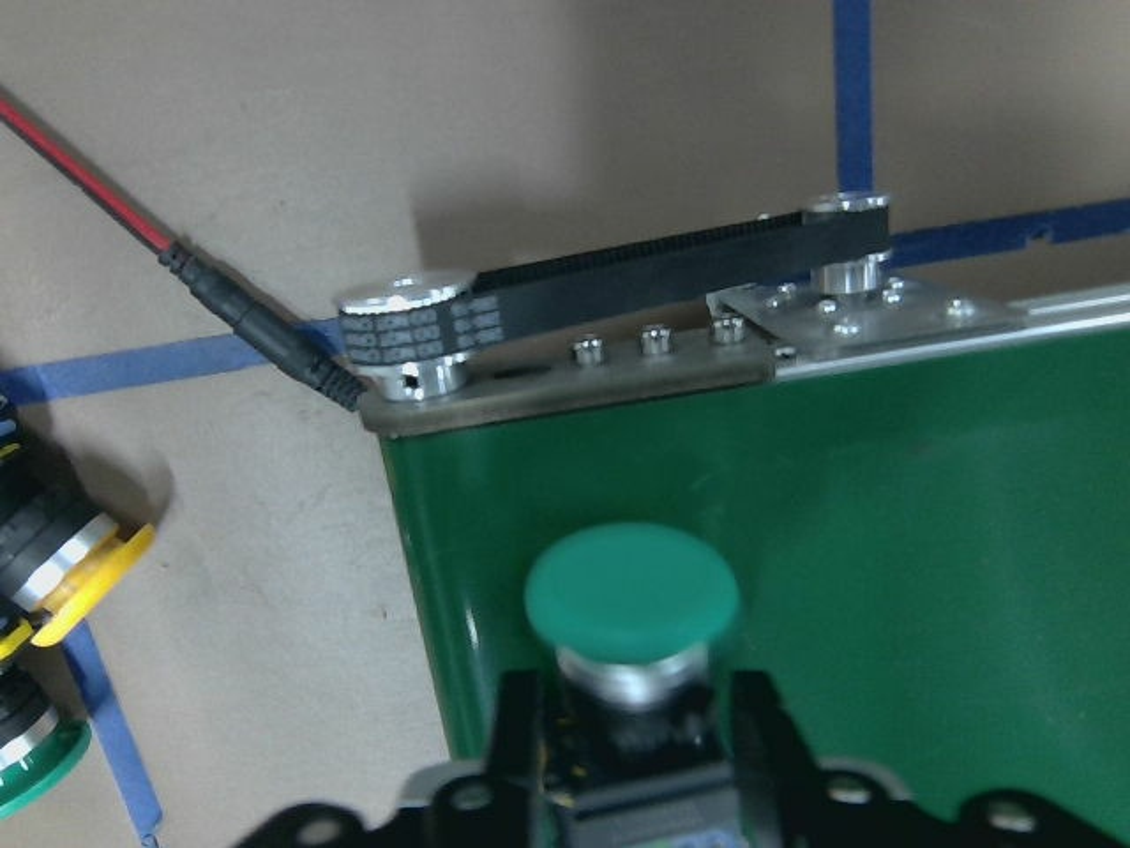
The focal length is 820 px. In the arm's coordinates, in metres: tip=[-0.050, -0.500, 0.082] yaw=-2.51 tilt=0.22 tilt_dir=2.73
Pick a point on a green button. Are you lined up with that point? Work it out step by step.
Green button: pixel (622, 592)
Where the gripper would land: (633, 720)
Gap right in the picture ≈ -0.002 m
Gap up in the picture ≈ 0.028 m
Picture right, in the arm's axes = (cos(yaw), sin(yaw)) = (cos(-2.51), sin(-2.51)) = (-0.807, -0.590)
Picture up, in the arm's axes = (-sin(yaw), cos(yaw)) = (0.590, -0.807)
Move = gap right * picture right + gap up * picture up = -0.002 * (-0.807, -0.590) + 0.028 * (0.590, -0.807) = (0.018, -0.021) m
New position = tip + move = (-0.050, -0.500) + (0.018, -0.021) = (-0.032, -0.521) m
Distance to move = sqrt(0.018^2 + (-0.021)^2) = 0.028 m
Lined up (within 0.02 m)? 0.028 >= 0.02, so no
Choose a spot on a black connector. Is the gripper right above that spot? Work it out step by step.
Black connector: pixel (256, 325)
Where the gripper would land: (633, 720)
Gap right in the picture ≈ -0.083 m
Gap up in the picture ≈ 0.067 m
Picture right, in the arm's axes = (cos(yaw), sin(yaw)) = (cos(-2.51), sin(-2.51)) = (-0.807, -0.590)
Picture up, in the arm's axes = (-sin(yaw), cos(yaw)) = (0.590, -0.807)
Move = gap right * picture right + gap up * picture up = -0.083 * (-0.807, -0.590) + 0.067 * (0.590, -0.807) = (0.107, -0.005) m
New position = tip + move = (-0.050, -0.500) + (0.107, -0.005) = (0.057, -0.505) m
Distance to move = sqrt(0.107^2 + (-0.005)^2) = 0.107 m
Lined up (within 0.02 m)? 0.107 >= 0.02, so no
